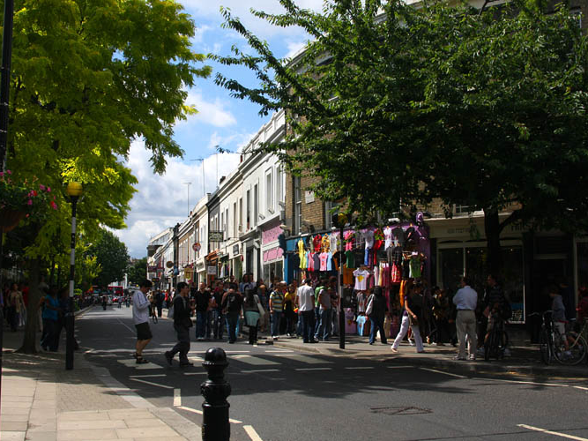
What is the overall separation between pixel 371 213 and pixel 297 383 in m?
6.92

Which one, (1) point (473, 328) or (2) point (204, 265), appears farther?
(2) point (204, 265)

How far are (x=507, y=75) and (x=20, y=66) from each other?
389 inches

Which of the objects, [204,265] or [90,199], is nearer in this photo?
[90,199]

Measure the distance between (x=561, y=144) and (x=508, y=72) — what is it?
1877 mm

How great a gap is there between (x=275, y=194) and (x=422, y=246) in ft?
42.7

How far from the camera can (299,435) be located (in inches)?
289

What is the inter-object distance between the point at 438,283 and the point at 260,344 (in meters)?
6.15

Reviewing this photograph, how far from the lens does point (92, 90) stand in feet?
46.2

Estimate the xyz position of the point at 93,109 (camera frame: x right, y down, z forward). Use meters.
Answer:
(-4.24, -2.34, 13.75)

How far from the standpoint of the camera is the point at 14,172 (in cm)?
1333

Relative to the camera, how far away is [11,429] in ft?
23.9

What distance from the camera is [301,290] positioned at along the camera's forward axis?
1936cm

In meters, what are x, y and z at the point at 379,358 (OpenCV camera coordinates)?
(2.05, 3.31, 15.70)

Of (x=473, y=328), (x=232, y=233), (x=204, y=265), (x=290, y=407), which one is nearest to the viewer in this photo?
(x=290, y=407)

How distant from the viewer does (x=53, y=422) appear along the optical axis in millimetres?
7792

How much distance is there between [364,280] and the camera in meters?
22.5

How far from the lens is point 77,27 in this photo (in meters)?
14.6

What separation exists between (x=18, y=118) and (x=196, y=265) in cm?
4869

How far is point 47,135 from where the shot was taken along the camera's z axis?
13615mm

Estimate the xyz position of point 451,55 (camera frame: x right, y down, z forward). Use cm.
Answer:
(350, -366, 1454)

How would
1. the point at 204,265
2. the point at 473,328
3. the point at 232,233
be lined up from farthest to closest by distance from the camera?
1. the point at 204,265
2. the point at 232,233
3. the point at 473,328
